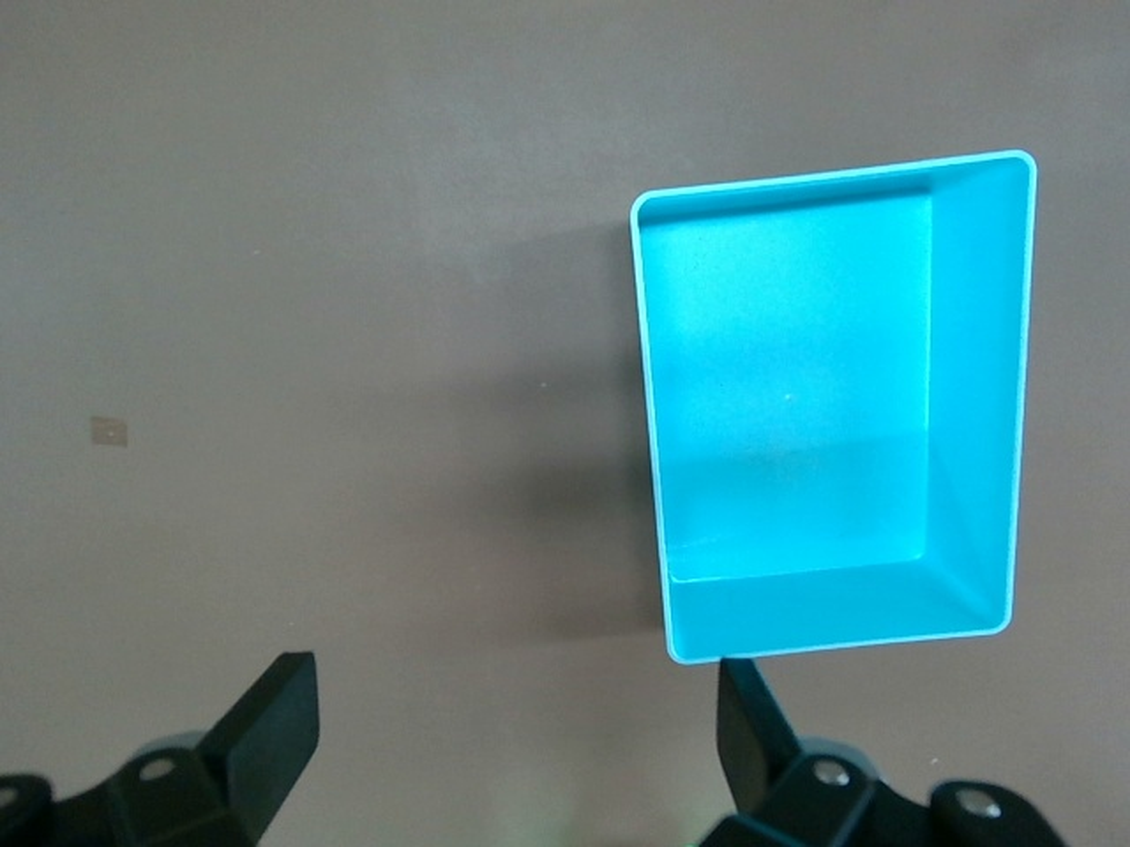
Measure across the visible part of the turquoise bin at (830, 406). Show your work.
Actual size ≈ 25.2 cm
Edges: (649, 425), (1024, 392)
Size in the image = √((1024 - 649)² + (425 - 392)²) = 376 px
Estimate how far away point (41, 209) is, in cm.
50.5
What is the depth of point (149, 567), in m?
0.577
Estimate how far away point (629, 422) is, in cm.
54.1
